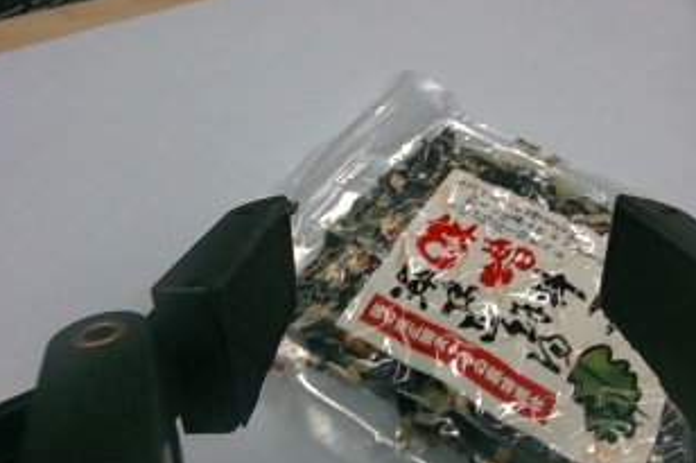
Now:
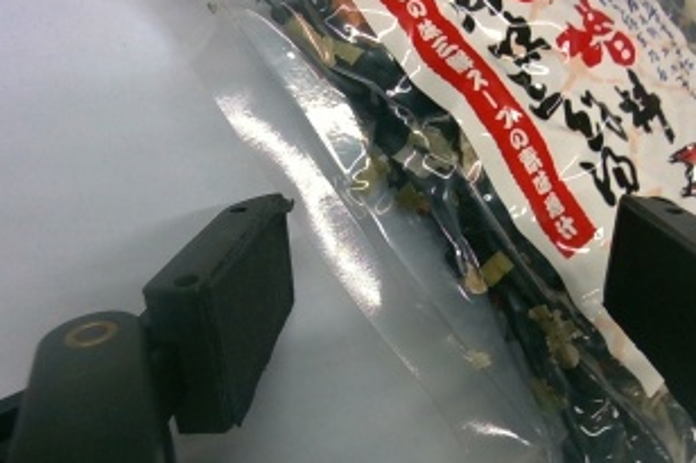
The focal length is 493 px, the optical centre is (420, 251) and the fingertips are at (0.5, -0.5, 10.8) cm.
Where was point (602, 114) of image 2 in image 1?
[528, 313]
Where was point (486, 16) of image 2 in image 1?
[431, 292]
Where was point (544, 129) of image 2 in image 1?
[494, 348]
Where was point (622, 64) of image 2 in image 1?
[528, 268]
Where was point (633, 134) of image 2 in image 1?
[554, 313]
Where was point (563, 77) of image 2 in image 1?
[494, 303]
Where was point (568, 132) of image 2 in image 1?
[511, 338]
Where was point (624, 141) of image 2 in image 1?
[549, 323]
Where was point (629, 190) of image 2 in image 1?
[566, 357]
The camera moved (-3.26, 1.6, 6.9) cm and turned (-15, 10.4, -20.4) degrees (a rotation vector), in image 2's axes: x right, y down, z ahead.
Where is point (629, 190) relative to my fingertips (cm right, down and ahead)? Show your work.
Match in image 1: (566, 357)
Lens distortion: small
With the camera's turn undone = (566, 357) rotated by (15, -10.4, 20.4) degrees = (450, 253)
Parallax in x = 450 − 629 = -179 px
Pixels from centre = 450 − 420 = 30 px
Depth = (focal length × move right − pixels from centre × move ahead) ÷ parallax = (493 × (-3.26) − 30 × 6.9) ÷ (-179) = (-1607.18 − 207) ÷ (-179) = -1814.18 ÷ (-179) = 10.1 cm
Right of the camera = (x − centre x) × depth ÷ focal length = (629 − 420) × 10.1 ÷ 493 = 4.3 cm
Down from the camera = (y − centre y) × depth ÷ focal length = (190 − 251) × 10.1 ÷ 493 = -1.2 cm
Offset = (right, down, depth) − fingertips = (4.3, -1.2, 10.1) − (0.5, -0.5, 10.8) = (3.8, -0.7, -0.7) cm
Is that point where the fingertips would close? maybe
